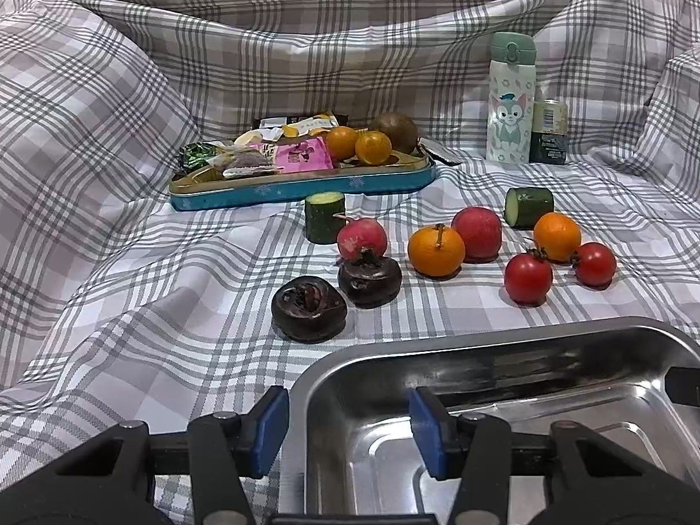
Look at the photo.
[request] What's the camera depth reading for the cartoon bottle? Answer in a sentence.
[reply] The cartoon bottle lies at roughly 49.5 centimeters from the camera.
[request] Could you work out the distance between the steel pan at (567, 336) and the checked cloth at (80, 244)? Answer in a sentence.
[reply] A straight line from the steel pan to the checked cloth would be 42.9 centimeters long.
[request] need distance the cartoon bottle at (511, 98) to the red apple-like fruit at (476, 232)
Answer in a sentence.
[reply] In the real scene, the cartoon bottle and the red apple-like fruit are separated by 30.3 centimeters, point to point.
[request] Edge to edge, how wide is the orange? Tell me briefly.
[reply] The width of the orange is 4.2 centimeters.
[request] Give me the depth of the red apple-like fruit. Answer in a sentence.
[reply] In camera coordinates, the red apple-like fruit has a depth of 31.2 centimeters.
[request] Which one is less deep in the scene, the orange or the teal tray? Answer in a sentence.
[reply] Depth-wise, of the orange and the teal tray, the nearer is the orange.
